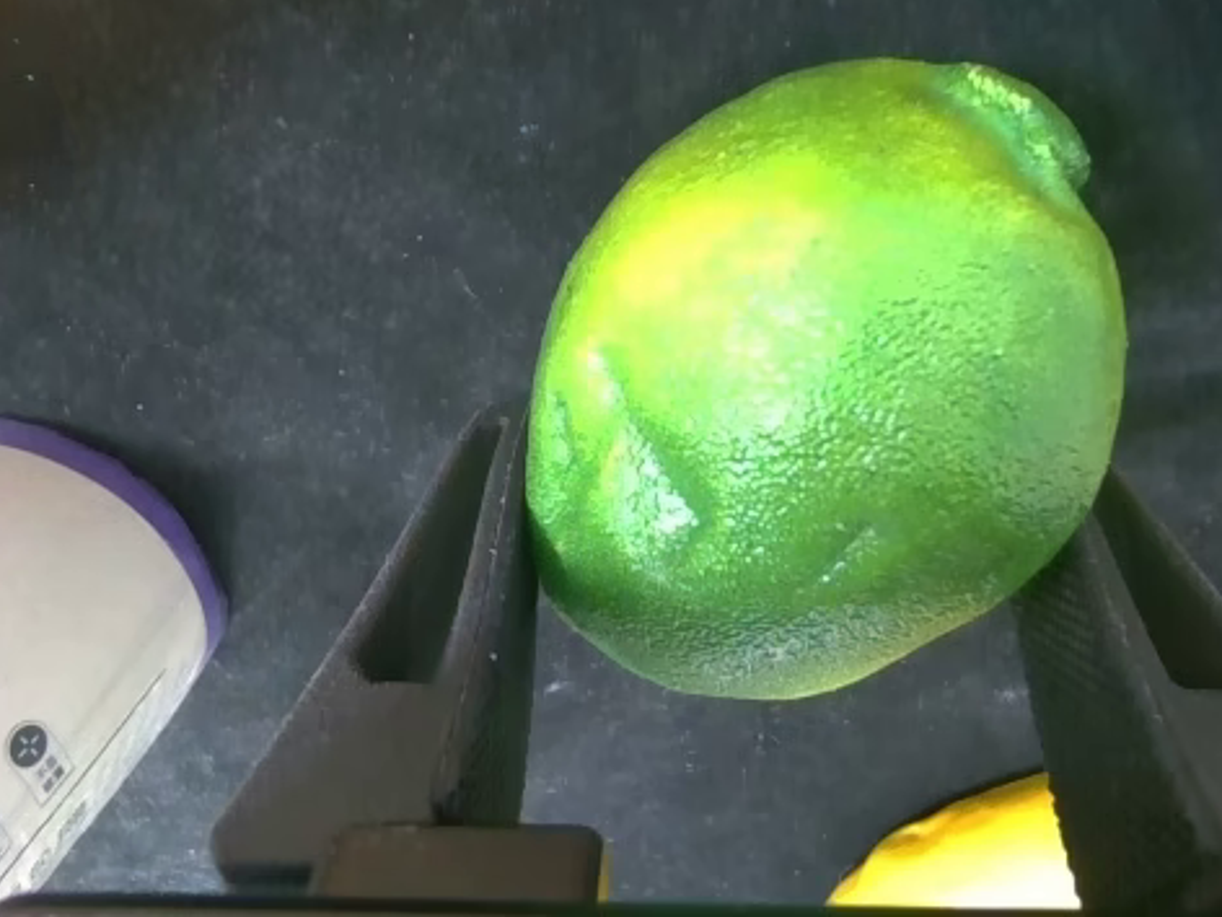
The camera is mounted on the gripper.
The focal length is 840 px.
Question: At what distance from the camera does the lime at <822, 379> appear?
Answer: about 8.0 centimetres

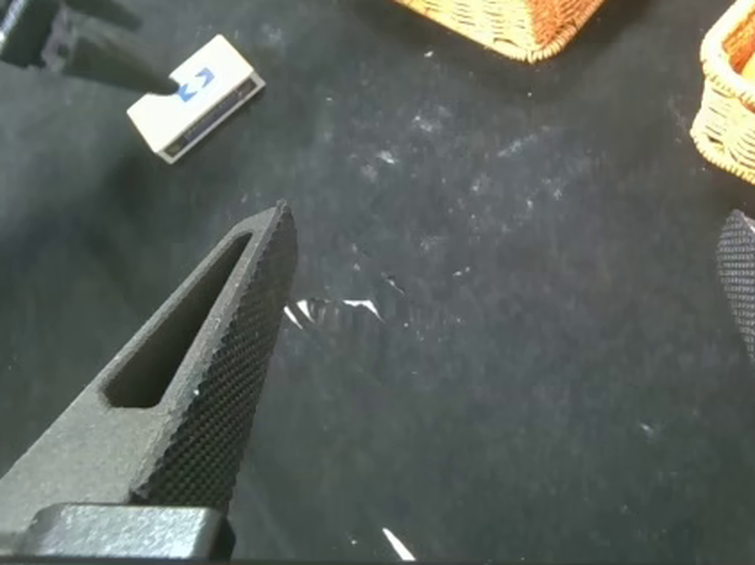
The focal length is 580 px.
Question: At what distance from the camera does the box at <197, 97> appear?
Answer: about 44.7 centimetres

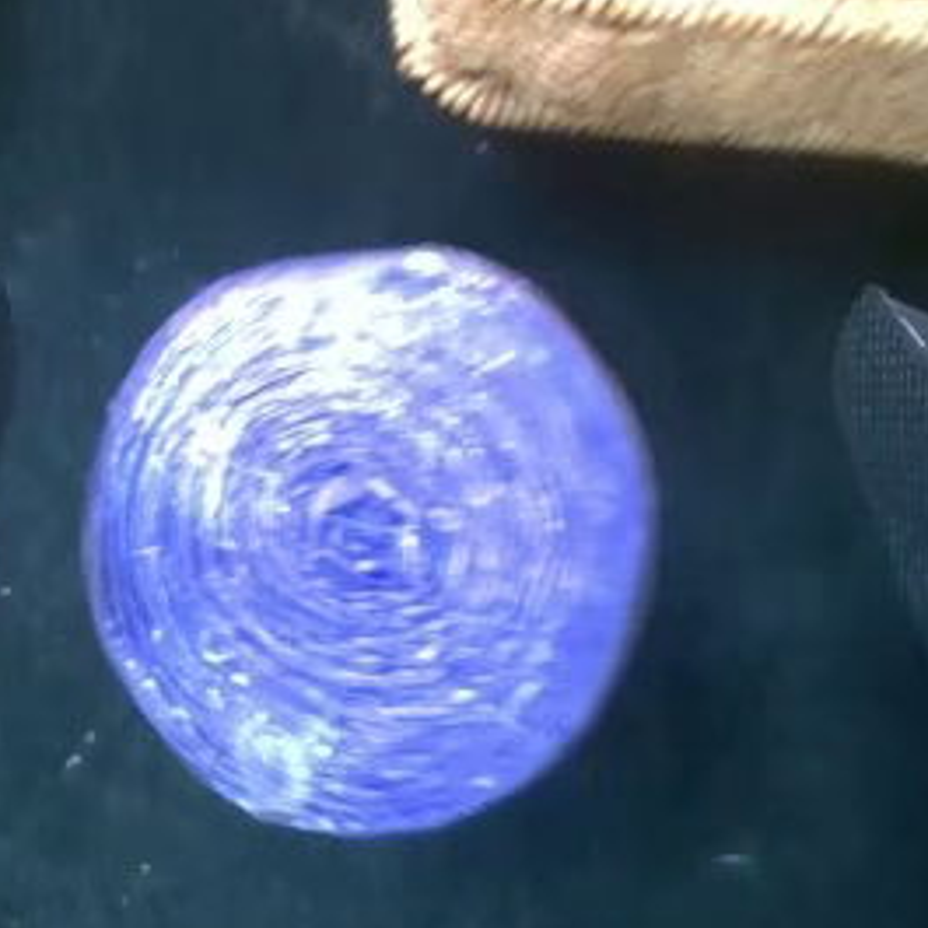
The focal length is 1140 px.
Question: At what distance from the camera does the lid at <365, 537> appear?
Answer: about 12.0 centimetres

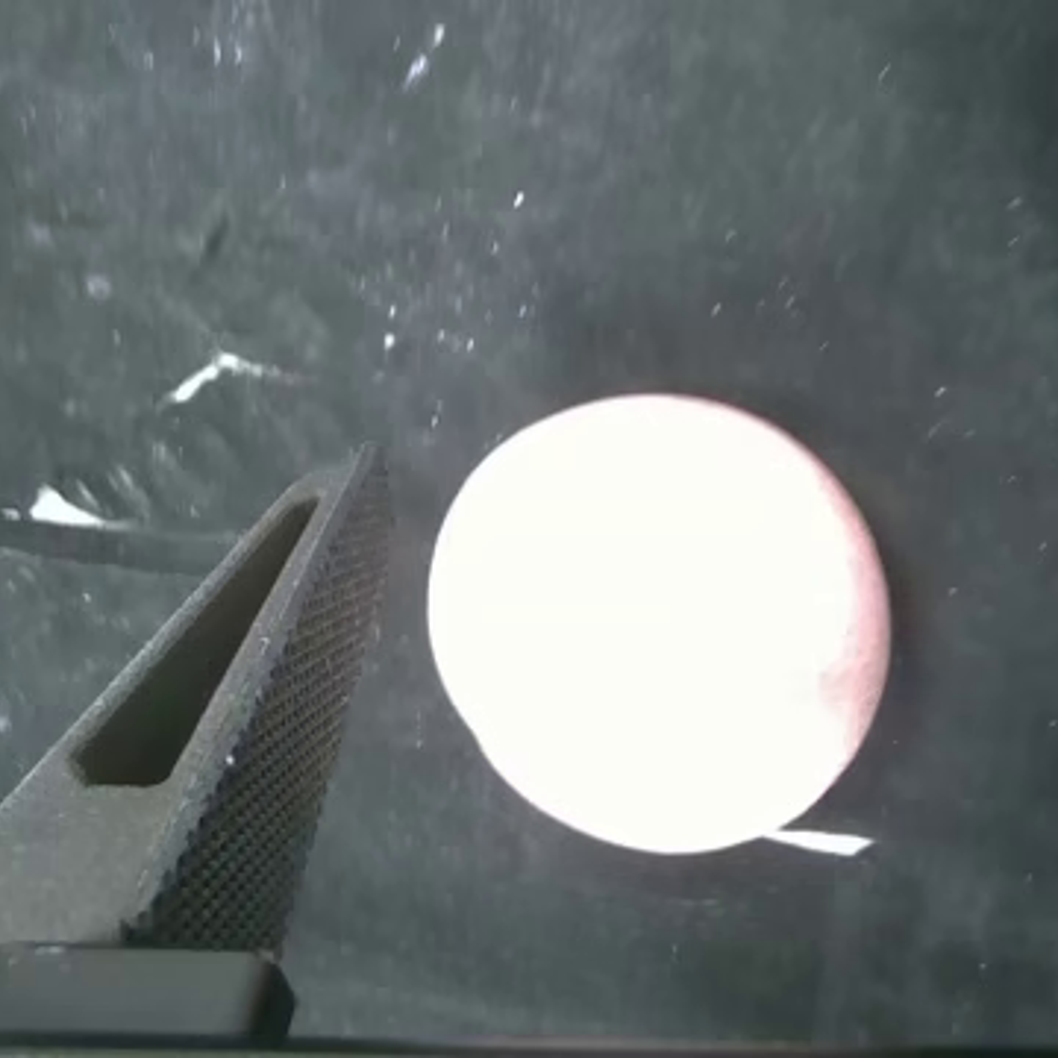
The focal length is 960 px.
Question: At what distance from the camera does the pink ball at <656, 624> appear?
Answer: about 12.2 centimetres

